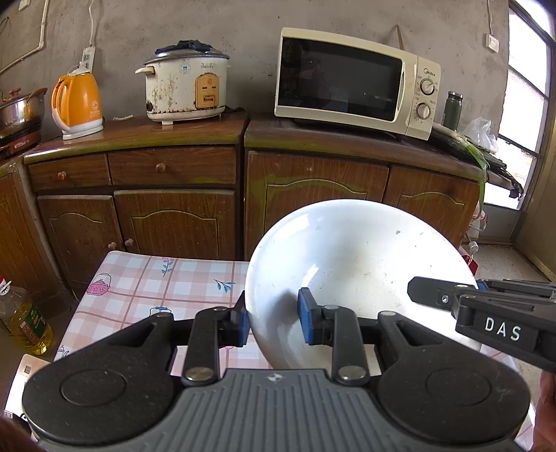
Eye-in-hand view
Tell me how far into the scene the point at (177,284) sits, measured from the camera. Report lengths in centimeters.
49.5 cm

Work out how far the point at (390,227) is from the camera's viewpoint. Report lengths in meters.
0.174 m

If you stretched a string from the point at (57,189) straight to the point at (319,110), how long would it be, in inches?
32.6 in

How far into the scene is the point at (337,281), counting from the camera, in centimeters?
17.7 cm

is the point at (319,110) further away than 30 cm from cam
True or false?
True

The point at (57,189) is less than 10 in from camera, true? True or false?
False

